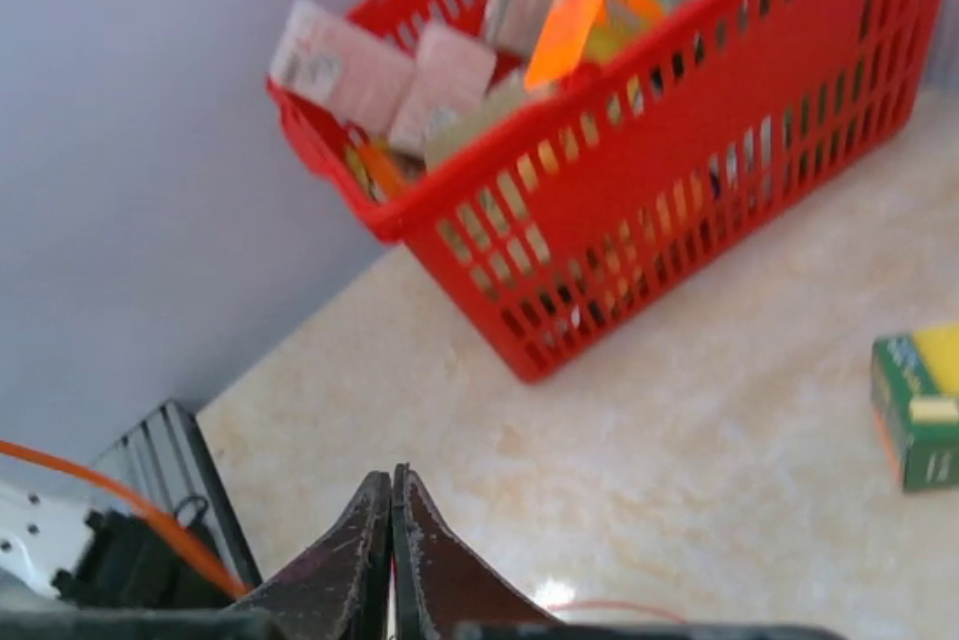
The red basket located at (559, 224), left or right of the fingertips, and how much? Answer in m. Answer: Roughly 0.106 m to the right for the red basket located at (559, 224).
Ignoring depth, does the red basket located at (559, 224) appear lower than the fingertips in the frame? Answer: No.
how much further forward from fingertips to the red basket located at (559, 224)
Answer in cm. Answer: Looks like 30.4 cm.
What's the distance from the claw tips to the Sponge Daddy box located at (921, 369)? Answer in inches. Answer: 14.5 in away.
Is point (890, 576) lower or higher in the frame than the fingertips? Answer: Point (890, 576) is lower in the frame.
